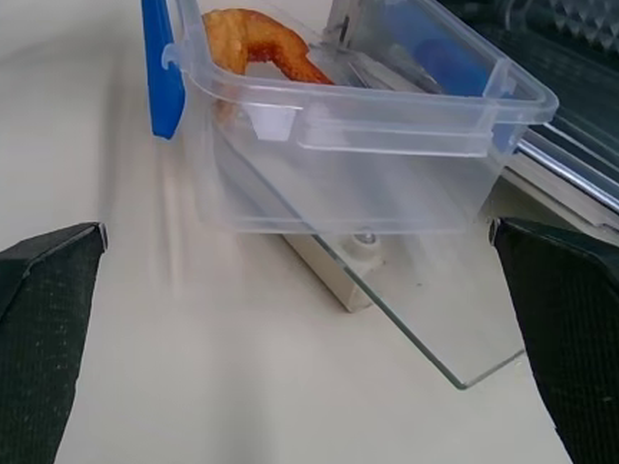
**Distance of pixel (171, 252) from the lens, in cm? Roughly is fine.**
26 cm.

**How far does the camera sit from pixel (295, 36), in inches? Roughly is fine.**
13 in.

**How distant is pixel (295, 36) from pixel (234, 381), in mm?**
207 mm.

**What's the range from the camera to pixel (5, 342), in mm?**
64 mm.

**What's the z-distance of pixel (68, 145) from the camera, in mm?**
307 mm.

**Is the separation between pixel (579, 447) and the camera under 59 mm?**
No.

